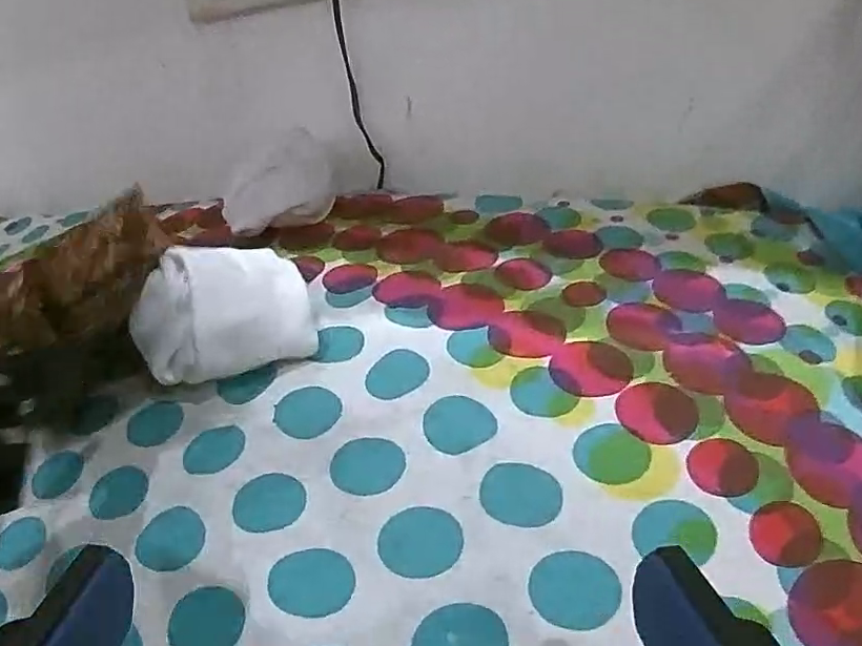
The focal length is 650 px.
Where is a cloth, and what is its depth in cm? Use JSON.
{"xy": [218, 310], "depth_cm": 22.7}
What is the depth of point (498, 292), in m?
0.260
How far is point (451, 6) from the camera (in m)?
0.277
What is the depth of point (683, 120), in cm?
27.6
